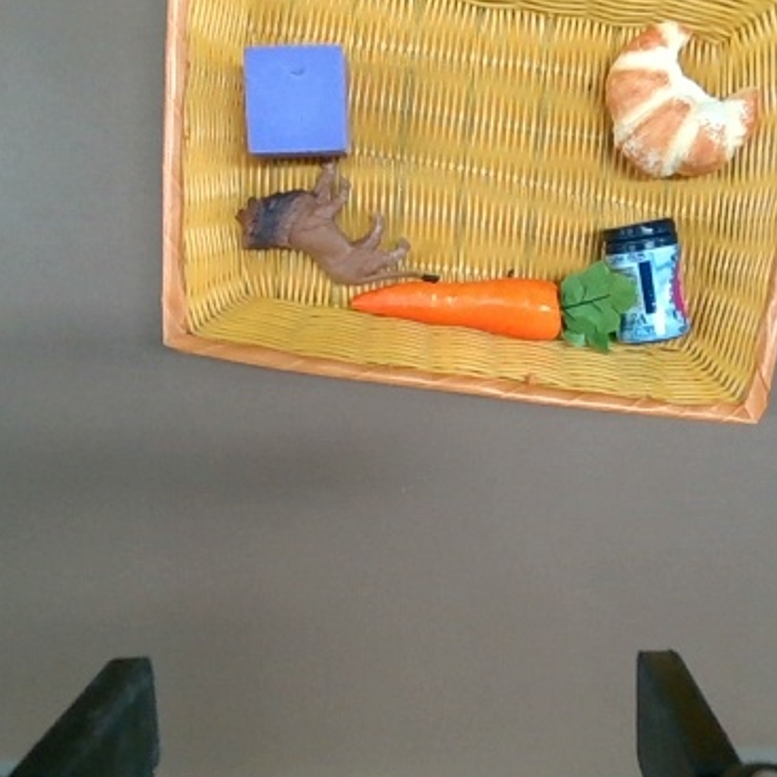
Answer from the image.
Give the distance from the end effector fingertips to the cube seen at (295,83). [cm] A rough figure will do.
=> 41
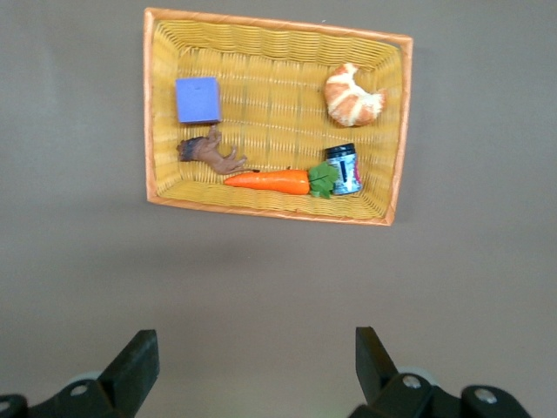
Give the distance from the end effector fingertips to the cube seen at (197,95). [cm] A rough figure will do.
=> 42
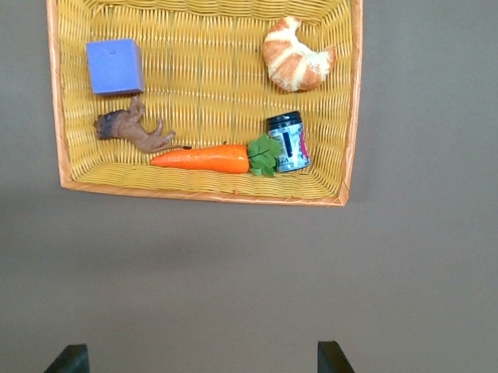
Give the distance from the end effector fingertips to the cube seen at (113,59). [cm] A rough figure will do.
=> 43
